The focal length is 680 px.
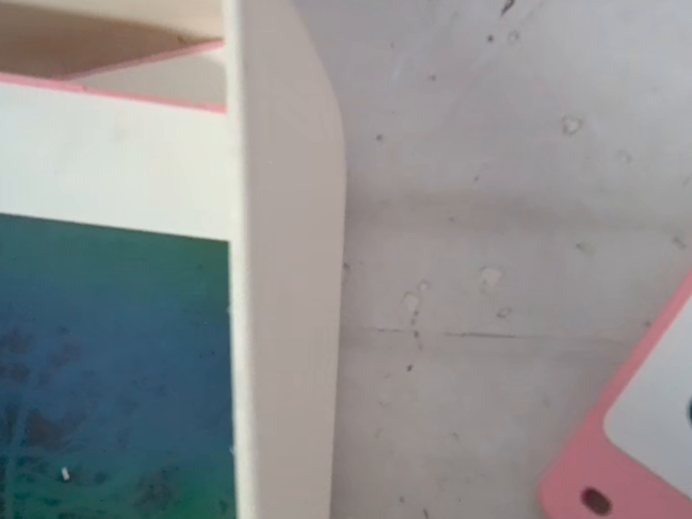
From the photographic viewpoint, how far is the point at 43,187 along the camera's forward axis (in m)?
0.140

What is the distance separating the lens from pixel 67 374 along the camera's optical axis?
13.1 cm

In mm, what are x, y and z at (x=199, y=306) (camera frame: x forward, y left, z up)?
(137, 31, -9)

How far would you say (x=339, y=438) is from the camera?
5.50 inches

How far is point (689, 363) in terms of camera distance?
0.379 ft

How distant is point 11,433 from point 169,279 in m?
0.044

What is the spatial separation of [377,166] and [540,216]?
38 millimetres

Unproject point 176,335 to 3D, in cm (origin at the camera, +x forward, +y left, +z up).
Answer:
(13.5, 3.5, -1.5)

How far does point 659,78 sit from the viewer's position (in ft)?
0.445

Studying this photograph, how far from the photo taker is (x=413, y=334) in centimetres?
14.0

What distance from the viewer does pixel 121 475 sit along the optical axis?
12.8 cm

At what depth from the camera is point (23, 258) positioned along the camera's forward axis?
0.445 ft

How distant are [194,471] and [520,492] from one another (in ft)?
0.204

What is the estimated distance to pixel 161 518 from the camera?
12.7 centimetres

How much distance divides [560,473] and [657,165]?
0.174ft

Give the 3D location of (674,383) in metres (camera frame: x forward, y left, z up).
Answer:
(0.115, -0.052, -0.020)
